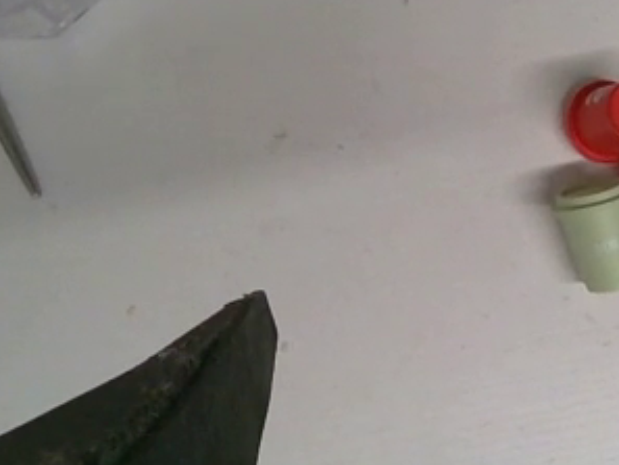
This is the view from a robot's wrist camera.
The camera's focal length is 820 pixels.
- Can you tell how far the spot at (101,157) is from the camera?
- Roughly 14.2 inches.
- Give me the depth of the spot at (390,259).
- Roughly 14.0 inches.
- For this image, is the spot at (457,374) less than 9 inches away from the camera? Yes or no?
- No.
